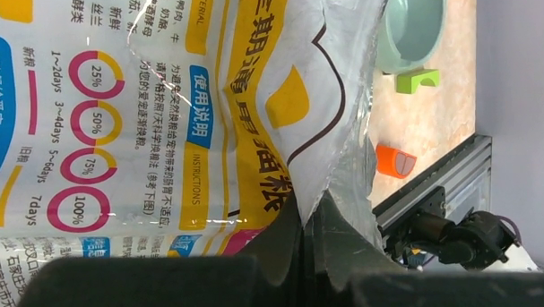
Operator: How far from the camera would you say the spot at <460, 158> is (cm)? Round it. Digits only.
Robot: 72
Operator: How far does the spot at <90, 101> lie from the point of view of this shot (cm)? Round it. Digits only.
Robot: 24
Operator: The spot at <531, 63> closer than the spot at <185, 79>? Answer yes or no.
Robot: No.
